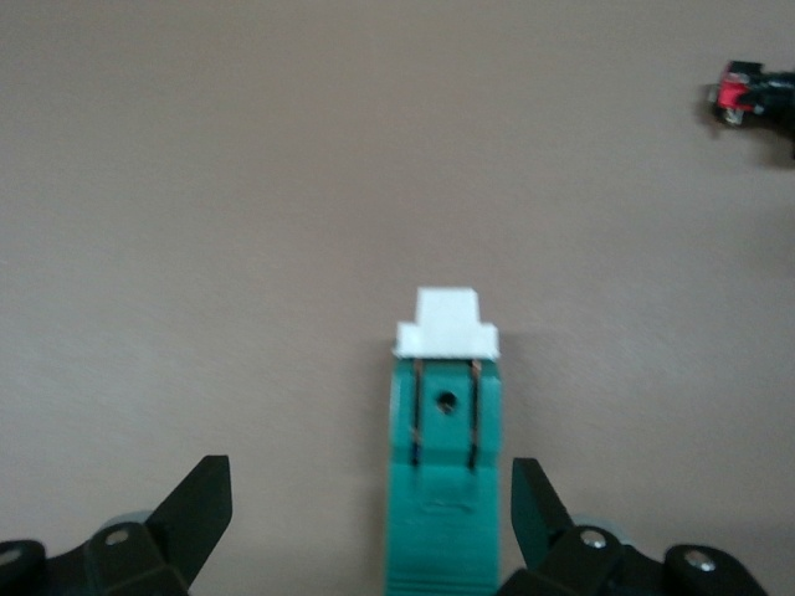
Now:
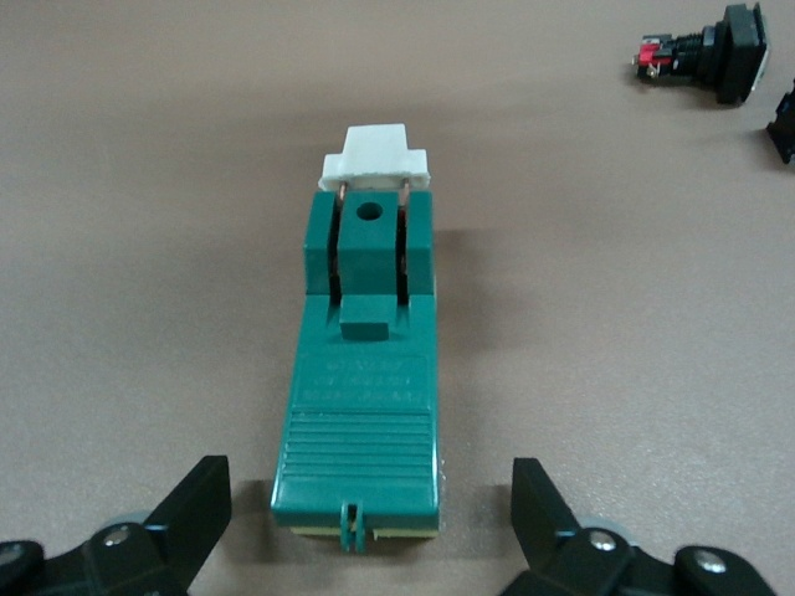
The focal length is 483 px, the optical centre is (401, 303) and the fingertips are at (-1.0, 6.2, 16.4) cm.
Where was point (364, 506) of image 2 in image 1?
out of view
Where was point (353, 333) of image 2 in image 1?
[433, 508]
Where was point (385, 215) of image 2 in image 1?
[459, 406]
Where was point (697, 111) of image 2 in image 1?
[771, 168]
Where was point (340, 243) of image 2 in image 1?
[422, 437]
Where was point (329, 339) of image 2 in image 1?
[414, 510]
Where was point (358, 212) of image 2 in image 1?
[436, 400]
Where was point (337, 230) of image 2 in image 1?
[416, 410]
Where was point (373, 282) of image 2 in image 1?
[448, 461]
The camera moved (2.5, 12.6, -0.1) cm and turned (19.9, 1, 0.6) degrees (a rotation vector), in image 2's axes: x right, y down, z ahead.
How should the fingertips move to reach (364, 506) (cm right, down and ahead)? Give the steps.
Match in image 1: out of view, so can't triangulate
Estimated depth ≈ 11.8 cm
Right of the camera = (x − centre x) × depth / focal length = (364 − 401) × 11.8 / 483 = -0.9 cm
Down from the camera = (y − centre y) × depth / focal length = (506 − 303) × 11.8 / 483 = 5.0 cm
From the fingertips = (right, down, depth) − fingertips = (-0.9, 5.0, 11.8) − (-1.0, 6.2, 16.4) = (0.1, -1.2, -4.6) cm
Is that point where the fingertips would close? maybe
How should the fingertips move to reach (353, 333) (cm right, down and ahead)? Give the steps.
Match in image 1: (433, 508)
Lens distortion: small
Corrected for the turn = (433, 508) rotated by (-19.9, -1, -0.6) degrees = (435, 751)
Shift in y = 751 − 333 = 418 px
Pixels from centre = 751 − 303 = 448 px
Depth = (focal length × move down − pixels from centre × move ahead) / shift = (483 × 12.6 − 448 × (-0.1)) / 418 = (6085.8 − (-44.8)) / 418 = 6130.6 / 418 = 14.7 cm
Right of the camera = (x − centre x) × depth / focal length = (353 − 401) × 14.7 / 483 = -1.5 cm
Down from the camera = (y − centre y) × depth / focal length = (333 − 303) × 14.7 / 483 = 0.9 cm
From the fingertips = (right, down, depth) − fingertips = (-1.5, 0.9, 14.7) − (-1.0, 6.2, 16.4) = (-0.5, -5.3, -1.7) cm
Is that point where the fingertips would close? no
